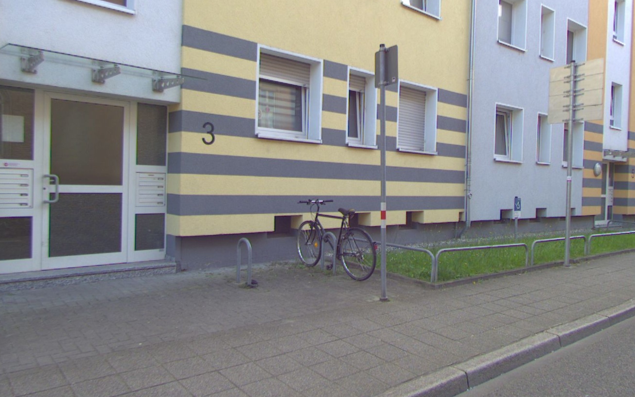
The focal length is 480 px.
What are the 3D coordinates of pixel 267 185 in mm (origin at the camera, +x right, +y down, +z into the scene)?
(-771, -191, 7488)

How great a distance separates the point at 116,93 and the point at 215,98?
4.28 feet

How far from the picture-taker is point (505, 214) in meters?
12.3

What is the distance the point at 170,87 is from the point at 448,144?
6.22 metres

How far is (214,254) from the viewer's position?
280 inches

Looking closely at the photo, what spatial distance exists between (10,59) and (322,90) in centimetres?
439

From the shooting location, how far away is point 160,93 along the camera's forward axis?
6.41m

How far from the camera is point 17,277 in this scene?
550 centimetres

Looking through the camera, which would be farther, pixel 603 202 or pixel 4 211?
pixel 603 202

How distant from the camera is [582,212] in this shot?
1419 centimetres

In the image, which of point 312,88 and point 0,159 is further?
point 312,88

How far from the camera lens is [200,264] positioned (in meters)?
6.97

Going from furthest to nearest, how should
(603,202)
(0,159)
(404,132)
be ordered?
(603,202) → (404,132) → (0,159)

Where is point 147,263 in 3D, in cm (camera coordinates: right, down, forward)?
(-226, 83, 651)

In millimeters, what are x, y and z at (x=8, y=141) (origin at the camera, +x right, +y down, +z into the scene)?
(-3602, -642, 5712)

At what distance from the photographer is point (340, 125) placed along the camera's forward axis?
8.37 meters

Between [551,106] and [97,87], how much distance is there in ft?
24.9

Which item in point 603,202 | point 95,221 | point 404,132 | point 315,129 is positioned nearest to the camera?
point 95,221

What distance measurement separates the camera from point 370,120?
9.02m

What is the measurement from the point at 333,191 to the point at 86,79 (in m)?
4.16

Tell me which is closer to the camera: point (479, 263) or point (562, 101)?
point (479, 263)

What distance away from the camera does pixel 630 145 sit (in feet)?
53.1

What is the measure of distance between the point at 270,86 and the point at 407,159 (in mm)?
3184
